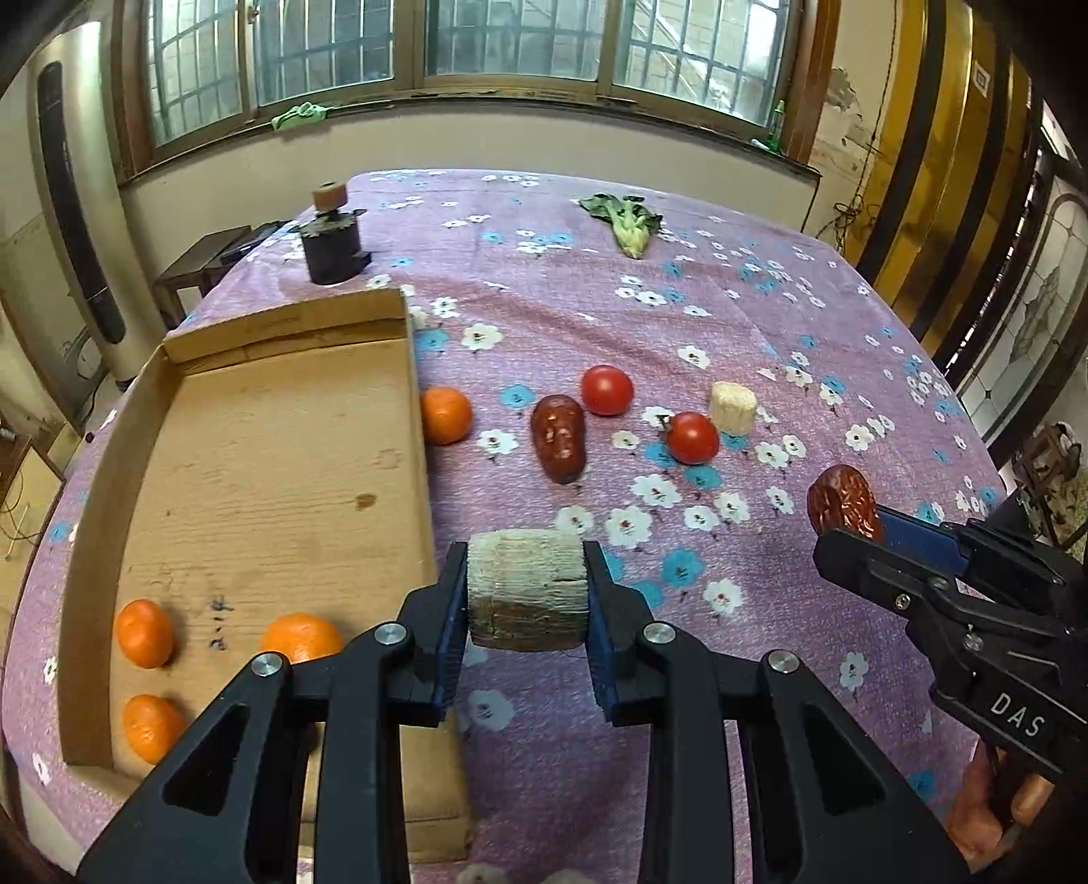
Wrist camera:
Prompt: Placing a thin print of this photo face down on a lightbox and looking down through the paper, which side would the cork located at 330,197 appear on: left or right?
Response: Right.

Prompt: Reading across the image the way English is read, which one comes earlier, the cork located at 330,197 or the green leafy vegetable located at 630,218?
Response: The cork.

Prompt: Suppose a fan blew on the cardboard tray located at 273,436 from the side that faces away from the centre of the picture. Which way would it get pushed, left or right?
Response: Right.

